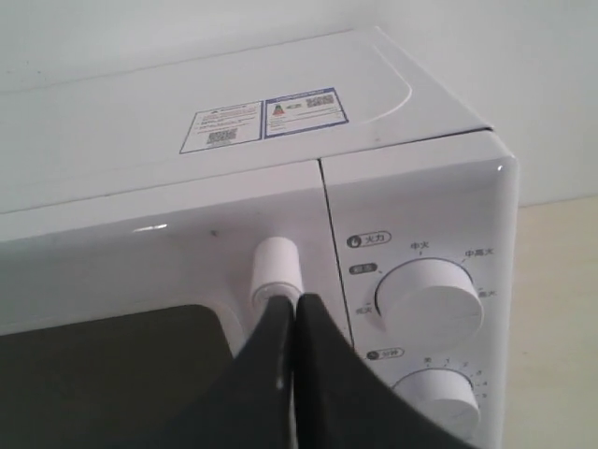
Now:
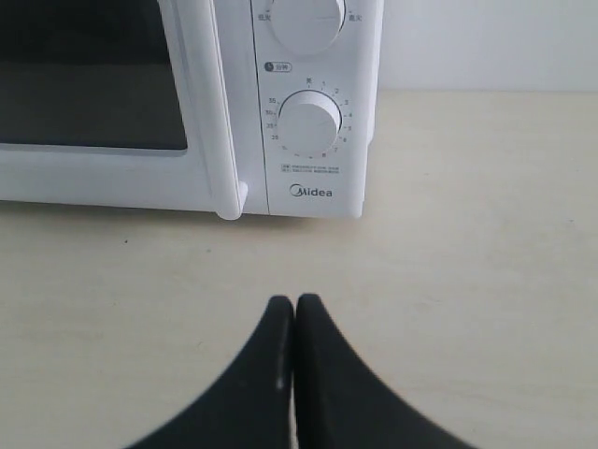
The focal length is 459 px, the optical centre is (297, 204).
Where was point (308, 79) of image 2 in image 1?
[427, 359]
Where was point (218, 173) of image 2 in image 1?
out of view
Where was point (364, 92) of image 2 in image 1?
[501, 358]
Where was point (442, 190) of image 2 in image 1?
[556, 377]
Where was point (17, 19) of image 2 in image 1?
[25, 363]
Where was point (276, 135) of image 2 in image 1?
hidden
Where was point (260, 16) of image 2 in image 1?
[358, 310]
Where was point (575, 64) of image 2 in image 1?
out of view
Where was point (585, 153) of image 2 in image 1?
out of view
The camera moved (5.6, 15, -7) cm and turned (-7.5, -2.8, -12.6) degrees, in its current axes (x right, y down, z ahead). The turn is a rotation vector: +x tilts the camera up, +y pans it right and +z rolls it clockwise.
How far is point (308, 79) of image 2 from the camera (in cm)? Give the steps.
In image 1: (427, 359)
Lens distortion: small
Without the rotation = (427, 359) rotated by (7.5, 2.8, 12.6) degrees = (416, 323)
Disparity in y = 323 − 79 = 244 px
Pixels from centre = 323 − 204 = 119 px
Depth = (focal length × move down − pixels from centre × move ahead) ÷ disparity = (459 × 15 − 119 × (-7)) ÷ 244 = (6885 − (-833)) ÷ 244 = 7718 ÷ 244 = 31.6 cm
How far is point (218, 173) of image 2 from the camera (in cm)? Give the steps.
In image 1: out of view, so can't triangulate
Depth by eye ≈ 35.7 cm
